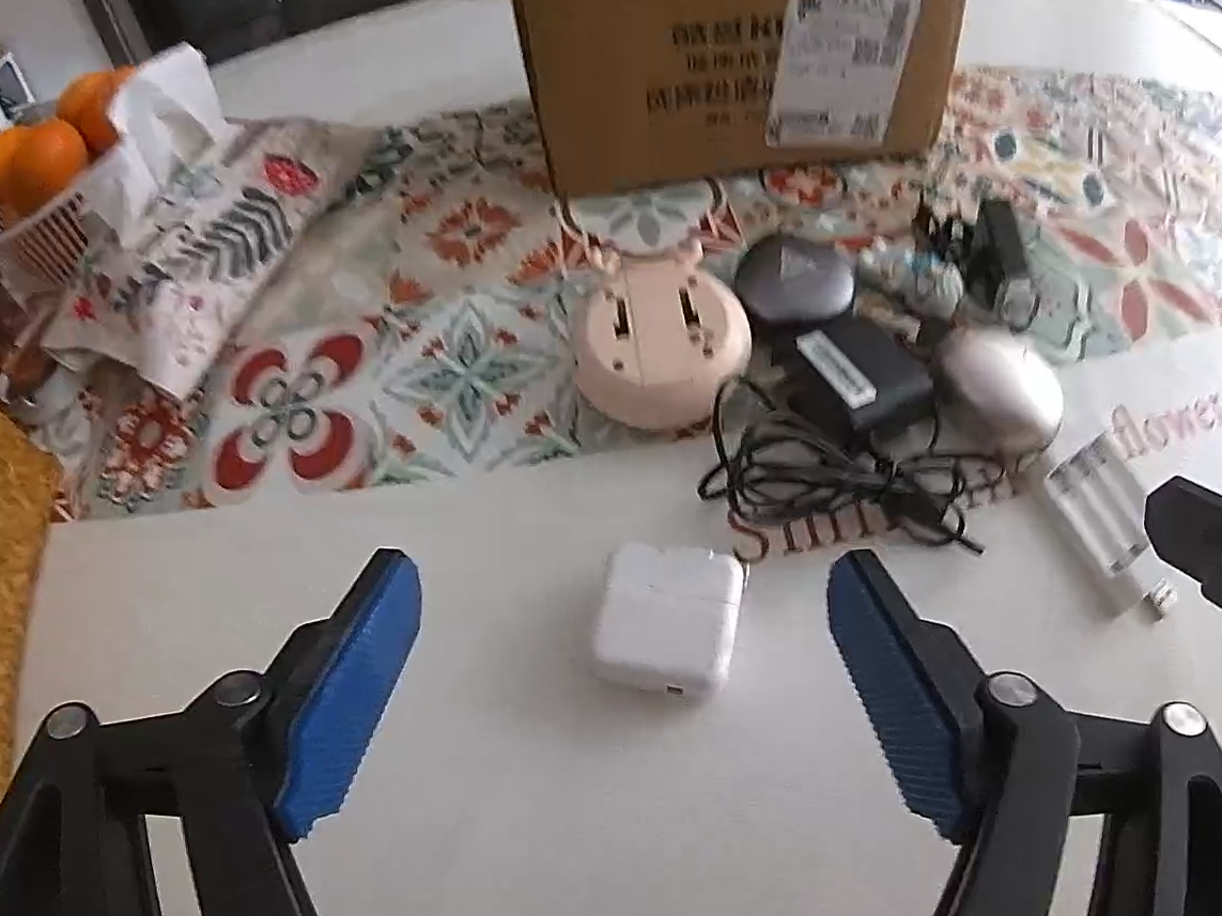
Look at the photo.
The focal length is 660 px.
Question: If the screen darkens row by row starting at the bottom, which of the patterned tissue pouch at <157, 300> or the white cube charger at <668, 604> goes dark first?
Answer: the white cube charger

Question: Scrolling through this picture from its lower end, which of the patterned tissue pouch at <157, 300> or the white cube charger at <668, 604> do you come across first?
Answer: the white cube charger

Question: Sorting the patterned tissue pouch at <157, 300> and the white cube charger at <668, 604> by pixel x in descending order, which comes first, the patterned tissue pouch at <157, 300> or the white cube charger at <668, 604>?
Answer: the white cube charger

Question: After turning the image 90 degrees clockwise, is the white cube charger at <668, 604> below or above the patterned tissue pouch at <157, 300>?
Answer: below

